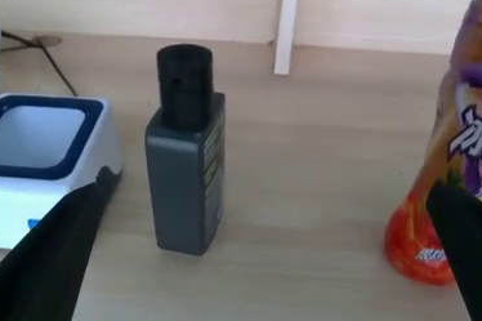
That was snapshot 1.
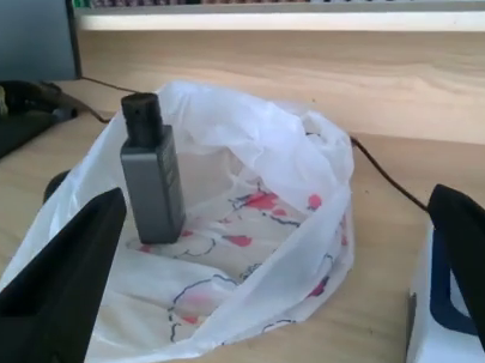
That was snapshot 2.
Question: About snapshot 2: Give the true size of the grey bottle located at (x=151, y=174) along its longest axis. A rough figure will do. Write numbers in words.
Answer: one hundred thirty-seven millimetres

